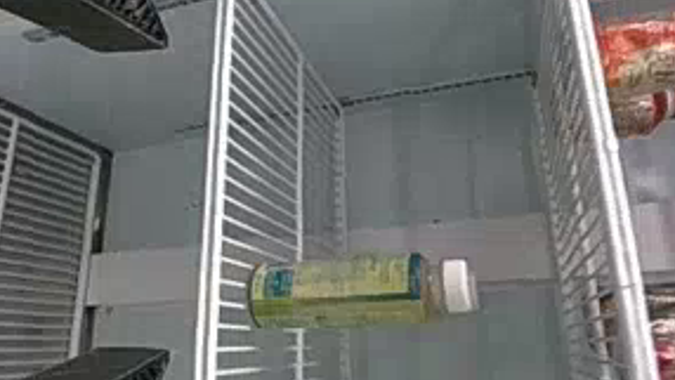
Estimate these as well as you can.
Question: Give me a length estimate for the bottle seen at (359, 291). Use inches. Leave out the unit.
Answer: 7.6

